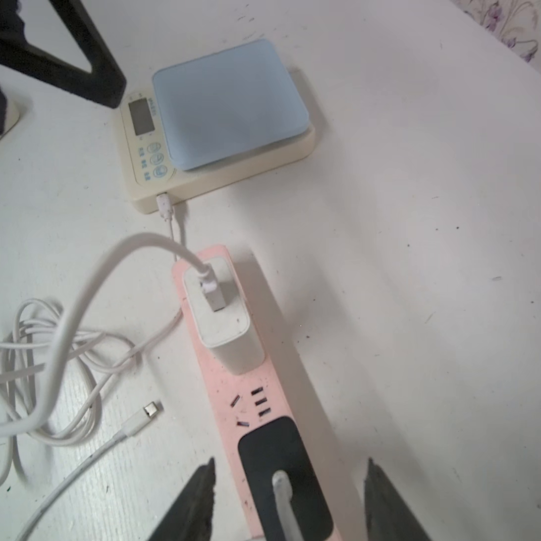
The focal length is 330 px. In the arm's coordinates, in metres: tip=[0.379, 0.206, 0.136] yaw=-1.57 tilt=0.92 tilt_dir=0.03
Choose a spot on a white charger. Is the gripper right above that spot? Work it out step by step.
White charger: at (222, 319)
Where the gripper would land: (291, 480)
Gap right in the picture ≈ -0.034 m
Gap up in the picture ≈ 0.065 m
Picture right, in the arm's axes = (cos(yaw), sin(yaw)) = (cos(-1.57), sin(-1.57)) = (0.001, -1.000)
Picture up, in the arm's axes = (-sin(yaw), cos(yaw)) = (1.000, 0.001)
Move = gap right * picture right + gap up * picture up = -0.034 * (0.001, -1.000) + 0.065 * (1.000, 0.001) = (0.065, 0.034) m
Target = tip + move = (0.379, 0.206) + (0.065, 0.034) = (0.444, 0.240) m
Distance to move = sqrt(0.065^2 + 0.034^2) = 0.073 m
Lined up (within 0.02 m)? 0.073 >= 0.02, so no
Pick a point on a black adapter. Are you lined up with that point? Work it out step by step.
Black adapter: at (258, 463)
Where the gripper would land: (291, 480)
Gap right in the picture ≈ -0.014 m
Gap up in the picture ≈ 0.006 m
Picture right, in the arm's axes = (cos(yaw), sin(yaw)) = (cos(-1.57), sin(-1.57)) = (0.001, -1.000)
Picture up, in the arm's axes = (-sin(yaw), cos(yaw)) = (1.000, 0.001)
Move = gap right * picture right + gap up * picture up = -0.014 * (0.001, -1.000) + 0.006 * (1.000, 0.001) = (0.006, 0.014) m
Target = tip + move = (0.379, 0.206) + (0.006, 0.014) = (0.385, 0.220) m
Distance to move = sqrt(0.006^2 + 0.014^2) = 0.015 m
Lined up (within 0.02 m)? 0.015 < 0.02, so yes
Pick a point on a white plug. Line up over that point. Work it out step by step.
White plug: at (165, 204)
Where the gripper would land: (291, 480)
Gap right in the picture ≈ -0.109 m
Gap up in the picture ≈ 0.191 m
Picture right, in the arm's axes = (cos(yaw), sin(yaw)) = (cos(-1.57), sin(-1.57)) = (0.001, -1.000)
Picture up, in the arm's axes = (-sin(yaw), cos(yaw)) = (1.000, 0.001)
Move = gap right * picture right + gap up * picture up = -0.109 * (0.001, -1.000) + 0.191 * (1.000, 0.001) = (0.191, 0.109) m
Target = tip + move = (0.379, 0.206) + (0.191, 0.109) = (0.570, 0.315) m
Distance to move = sqrt(0.191^2 + 0.109^2) = 0.220 m
Lined up to begin with (within 0.02 m)? 0.220 >= 0.02, so no
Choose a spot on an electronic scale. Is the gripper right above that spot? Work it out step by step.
Electronic scale: at (228, 103)
Where the gripper would land: (291, 480)
Gap right in the picture ≈ -0.059 m
Gap up in the picture ≈ 0.281 m
Picture right, in the arm's axes = (cos(yaw), sin(yaw)) = (cos(-1.57), sin(-1.57)) = (0.001, -1.000)
Picture up, in the arm's axes = (-sin(yaw), cos(yaw)) = (1.000, 0.001)
Move = gap right * picture right + gap up * picture up = -0.059 * (0.001, -1.000) + 0.281 * (1.000, 0.001) = (0.281, 0.059) m
Target = tip + move = (0.379, 0.206) + (0.281, 0.059) = (0.660, 0.265) m
Distance to move = sqrt(0.281^2 + 0.059^2) = 0.287 m
Lined up (within 0.02 m)? 0.287 >= 0.02, so no
